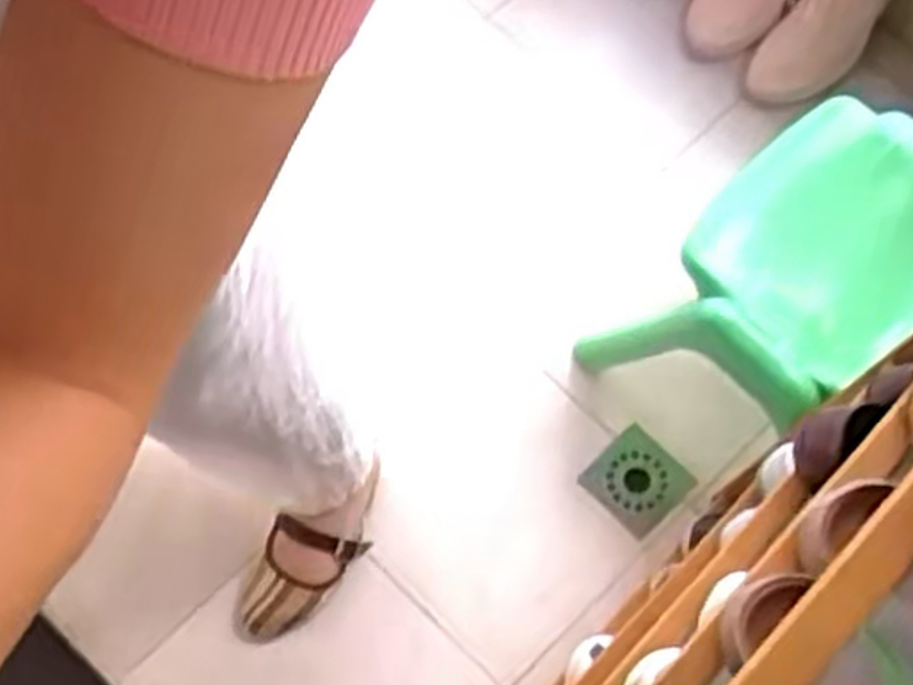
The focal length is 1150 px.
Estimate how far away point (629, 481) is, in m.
1.294
